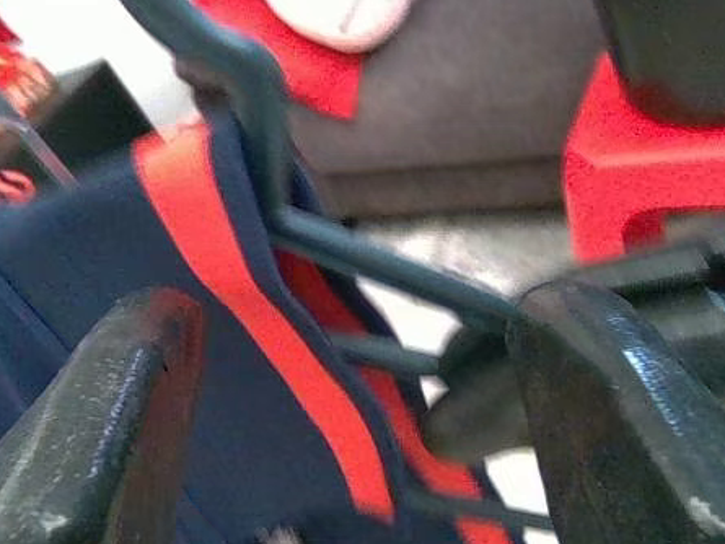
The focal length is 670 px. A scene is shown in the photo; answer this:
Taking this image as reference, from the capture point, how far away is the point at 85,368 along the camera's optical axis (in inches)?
2.70

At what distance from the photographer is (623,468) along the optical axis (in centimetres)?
6.9

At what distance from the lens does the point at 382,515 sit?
183 mm

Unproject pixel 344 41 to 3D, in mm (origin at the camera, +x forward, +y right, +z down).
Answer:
(1047, -30, -362)

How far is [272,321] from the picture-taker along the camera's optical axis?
0.441 ft

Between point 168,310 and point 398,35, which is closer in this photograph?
point 168,310

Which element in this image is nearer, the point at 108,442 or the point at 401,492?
the point at 108,442

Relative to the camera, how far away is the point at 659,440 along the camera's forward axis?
0.211ft

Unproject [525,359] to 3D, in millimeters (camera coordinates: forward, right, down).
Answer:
(99, 24, 13)

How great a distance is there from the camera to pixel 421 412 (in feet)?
0.535

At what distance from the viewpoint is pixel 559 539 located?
0.087 metres

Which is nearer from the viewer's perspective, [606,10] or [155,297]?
[155,297]

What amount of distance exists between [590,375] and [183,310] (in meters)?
0.051

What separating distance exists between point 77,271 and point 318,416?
6.4cm

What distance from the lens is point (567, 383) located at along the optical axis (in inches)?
3.29

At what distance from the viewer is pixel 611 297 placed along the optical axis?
0.296 feet

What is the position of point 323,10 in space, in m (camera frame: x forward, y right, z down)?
(1.021, -0.061, -0.402)

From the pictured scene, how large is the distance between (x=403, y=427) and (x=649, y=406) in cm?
10.4

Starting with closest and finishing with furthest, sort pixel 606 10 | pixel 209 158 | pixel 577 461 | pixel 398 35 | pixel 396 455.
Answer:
pixel 577 461
pixel 209 158
pixel 396 455
pixel 606 10
pixel 398 35

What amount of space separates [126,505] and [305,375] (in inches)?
3.45

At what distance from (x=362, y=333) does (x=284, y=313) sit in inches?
0.98

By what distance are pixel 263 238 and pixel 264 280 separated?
1.1 centimetres

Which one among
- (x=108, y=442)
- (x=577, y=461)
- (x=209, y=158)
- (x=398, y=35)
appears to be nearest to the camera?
(x=108, y=442)
